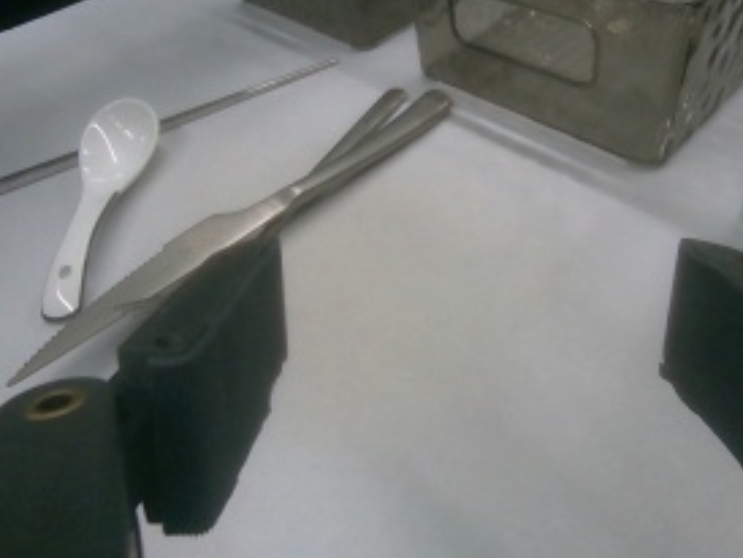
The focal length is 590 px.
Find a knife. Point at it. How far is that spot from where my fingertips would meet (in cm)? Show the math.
Where the fingertips would meet: at (468, 267), depth: about 11.2 cm
Knife: at (226, 228), depth: about 24.9 cm
Ahead = object depth - fingertip depth = 24.9 - 11.2 = 13.7 cm
Right of the fingertips: about -9.1 cm
Down from the fingertips: about -0.8 cm
Total distance = sqrt(ahead^2 + right^2 + down^2) = sqrt(13.7^2 + (-9.1)^2 + (-0.8)^2) = 16.5 cm
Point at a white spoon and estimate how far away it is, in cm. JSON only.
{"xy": [120, 134], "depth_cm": 31.6}
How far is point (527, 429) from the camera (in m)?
0.19
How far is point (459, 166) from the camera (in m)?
0.28
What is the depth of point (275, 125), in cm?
32.6
